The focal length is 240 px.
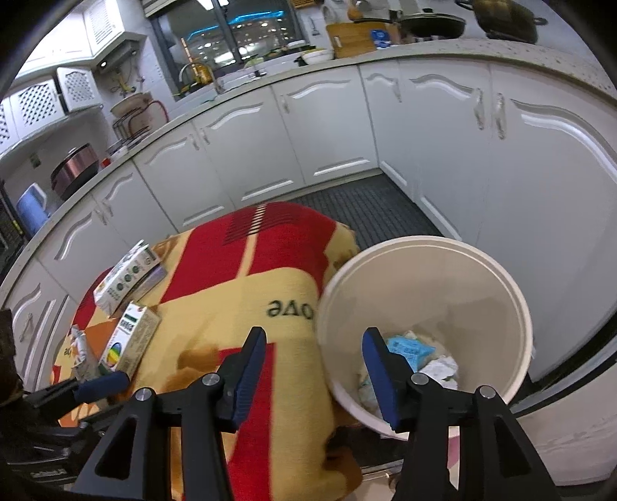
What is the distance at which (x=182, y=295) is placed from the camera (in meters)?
0.260

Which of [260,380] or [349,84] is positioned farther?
[349,84]

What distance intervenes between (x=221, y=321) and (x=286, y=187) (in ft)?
4.052

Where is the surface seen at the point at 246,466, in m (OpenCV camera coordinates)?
(-0.045, 0.134, 0.122)

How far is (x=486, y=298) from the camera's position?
26.4 cm

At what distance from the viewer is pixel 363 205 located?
115.0cm

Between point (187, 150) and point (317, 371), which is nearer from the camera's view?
point (317, 371)

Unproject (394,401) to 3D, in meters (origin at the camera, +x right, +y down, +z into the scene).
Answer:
(0.028, 0.043, 0.068)

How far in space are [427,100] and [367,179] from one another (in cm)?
79.3

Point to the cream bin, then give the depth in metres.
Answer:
[424, 247], 0.307 metres

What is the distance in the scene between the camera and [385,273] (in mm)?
339

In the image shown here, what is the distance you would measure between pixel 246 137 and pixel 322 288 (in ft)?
3.688

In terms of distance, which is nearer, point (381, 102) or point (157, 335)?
point (157, 335)

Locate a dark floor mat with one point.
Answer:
(359,204)

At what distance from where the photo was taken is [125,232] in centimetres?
90.2

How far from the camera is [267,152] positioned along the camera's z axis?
3.781ft

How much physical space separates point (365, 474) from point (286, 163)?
1.394m

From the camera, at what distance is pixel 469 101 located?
356 mm

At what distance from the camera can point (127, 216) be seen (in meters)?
0.923

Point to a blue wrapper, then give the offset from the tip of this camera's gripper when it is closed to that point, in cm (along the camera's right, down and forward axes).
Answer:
(409, 349), offset (17.4, 9.7, 25.4)
